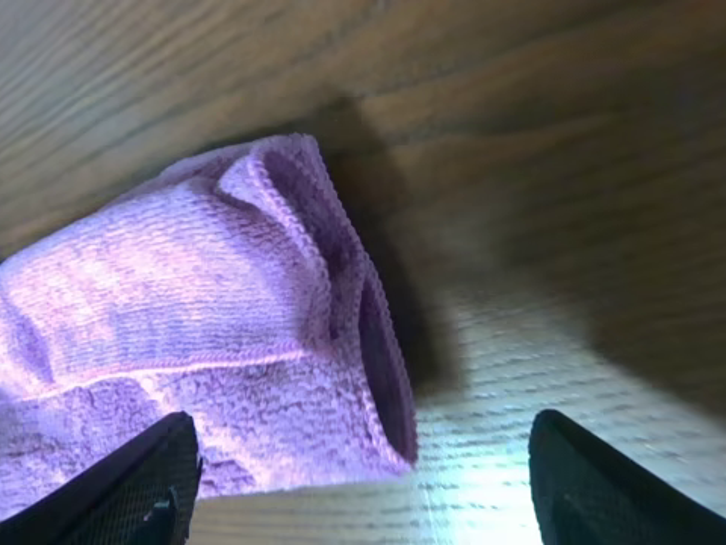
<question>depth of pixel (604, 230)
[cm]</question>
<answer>around 11.2 centimetres</answer>
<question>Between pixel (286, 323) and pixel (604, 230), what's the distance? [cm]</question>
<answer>around 7.8 centimetres</answer>
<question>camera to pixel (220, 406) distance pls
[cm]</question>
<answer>around 13.7 centimetres</answer>
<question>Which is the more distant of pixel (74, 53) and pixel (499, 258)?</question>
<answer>pixel (74, 53)</answer>
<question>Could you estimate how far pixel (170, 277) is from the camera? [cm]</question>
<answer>around 14.1 centimetres</answer>
